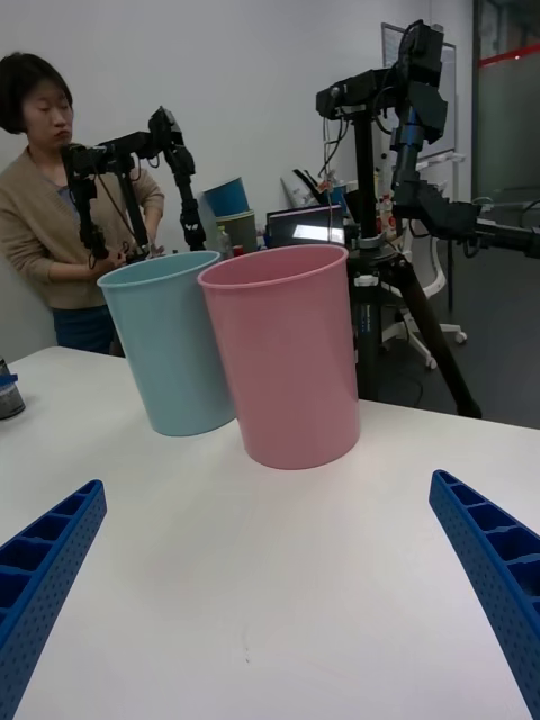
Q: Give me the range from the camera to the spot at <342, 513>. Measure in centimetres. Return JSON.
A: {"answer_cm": 42.4}
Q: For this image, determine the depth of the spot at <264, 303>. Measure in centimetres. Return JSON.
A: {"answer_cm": 41.6}
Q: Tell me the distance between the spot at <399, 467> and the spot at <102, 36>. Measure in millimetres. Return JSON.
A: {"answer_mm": 2012}
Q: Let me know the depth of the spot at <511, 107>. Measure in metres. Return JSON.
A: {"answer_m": 4.397}
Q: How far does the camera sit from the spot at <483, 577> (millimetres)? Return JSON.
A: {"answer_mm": 110}
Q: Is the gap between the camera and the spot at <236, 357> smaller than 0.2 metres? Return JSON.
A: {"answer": false}
